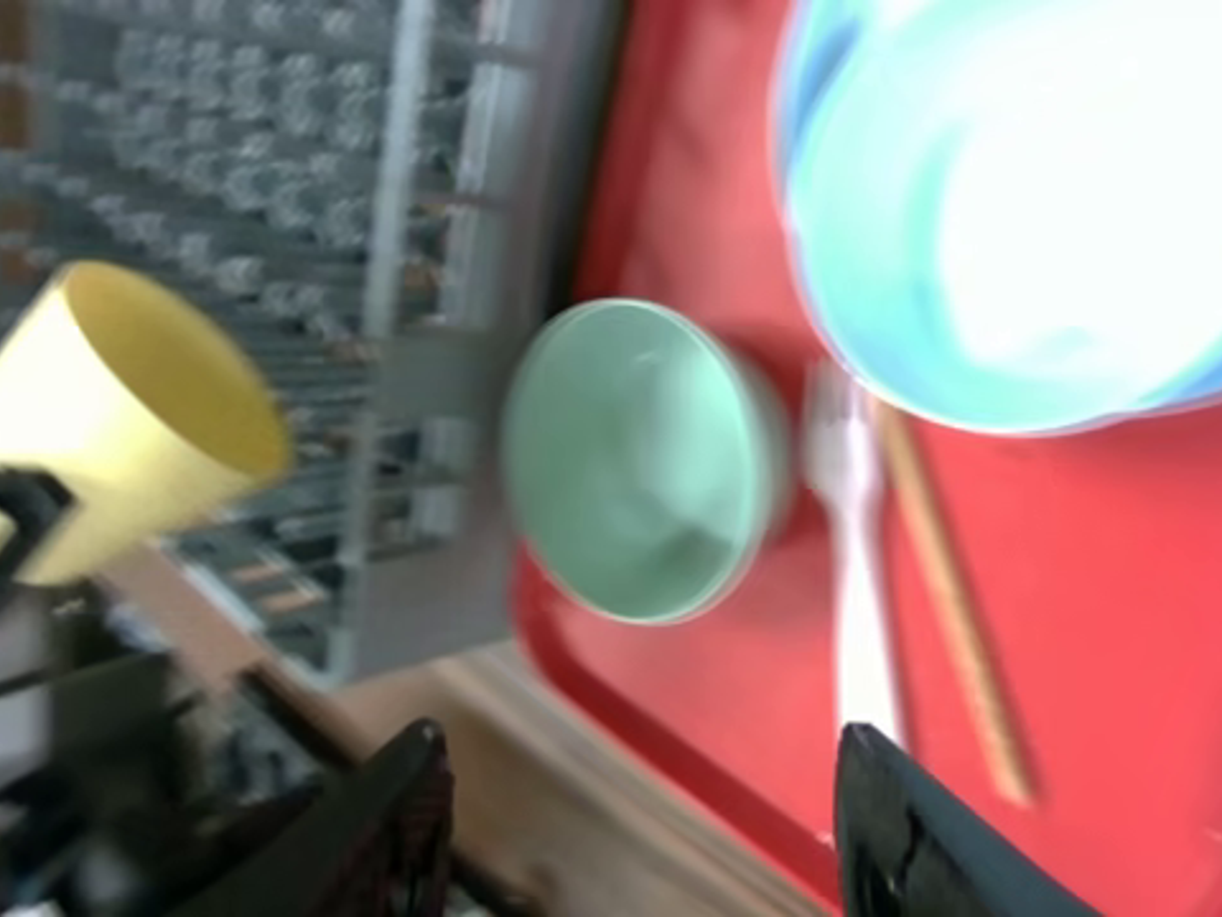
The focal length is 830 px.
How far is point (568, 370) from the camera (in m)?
0.333
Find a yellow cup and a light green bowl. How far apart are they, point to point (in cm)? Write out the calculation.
Yellow cup: at (120, 398), depth ≈ 22.8 cm
Light green bowl: at (645, 472), depth ≈ 35.6 cm
Gap in the image plane ≈ 14.8 cm
Depth gap = 35.6 - 22.8 = 12.8 cm
Distance = √(gap in the image plane² + depth gap²) = √(14.8² + 12.8²) = 19.6 cm
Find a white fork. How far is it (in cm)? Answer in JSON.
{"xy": [838, 424], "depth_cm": 29.5}
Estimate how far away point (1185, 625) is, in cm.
24.1
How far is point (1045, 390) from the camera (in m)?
0.247
